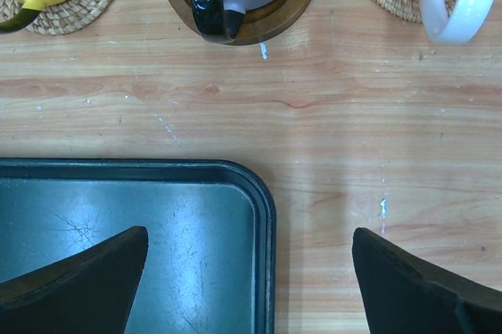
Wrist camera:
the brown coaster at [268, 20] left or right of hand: right
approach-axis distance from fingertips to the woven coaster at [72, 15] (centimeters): 17.2
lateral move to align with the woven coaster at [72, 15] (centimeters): left 12.9
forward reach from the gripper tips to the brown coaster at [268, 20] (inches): 6.0
